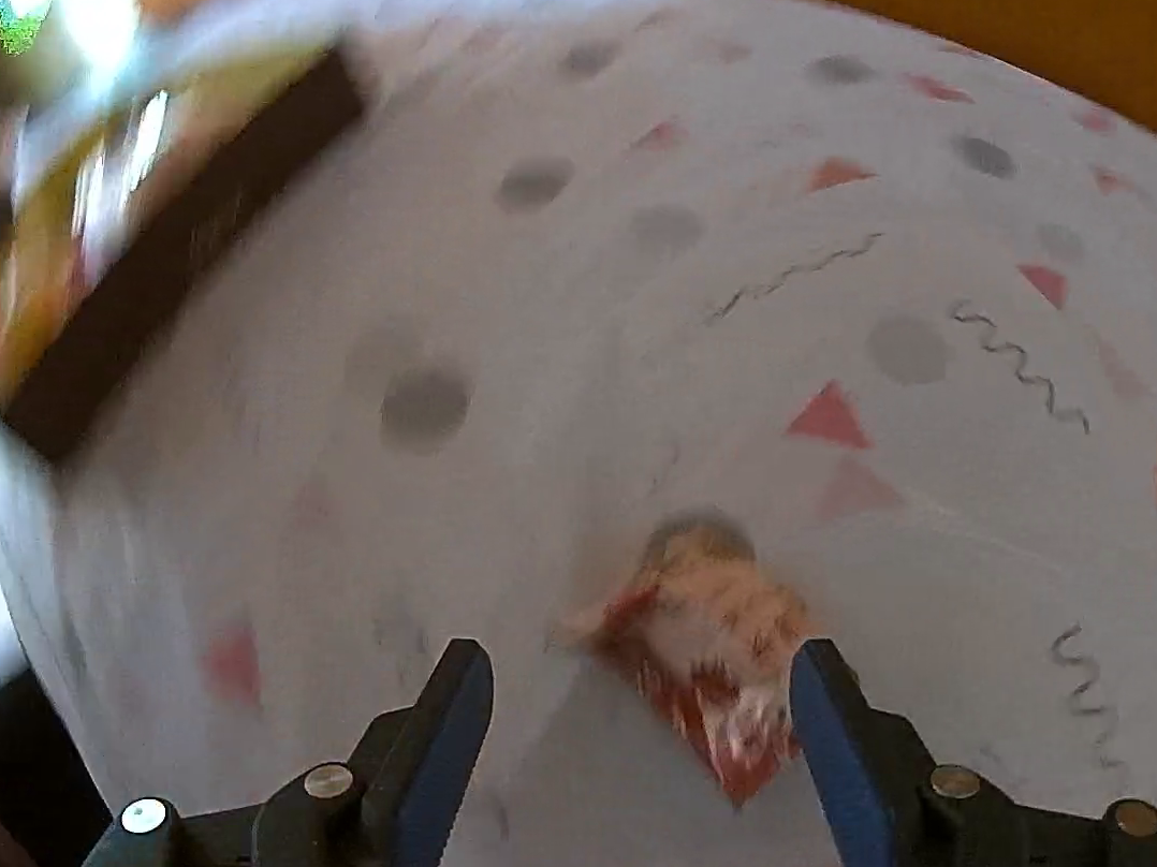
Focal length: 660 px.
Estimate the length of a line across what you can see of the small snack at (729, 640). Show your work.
Actual size ≈ 4.2 cm
Edge pixels: (655, 711), (788, 585)
Size in pixels = √((788 − 655)² + (711 − 585)²) = 183 px
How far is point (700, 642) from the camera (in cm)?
13.7
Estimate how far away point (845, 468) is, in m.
0.19
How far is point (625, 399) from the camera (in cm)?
20.0
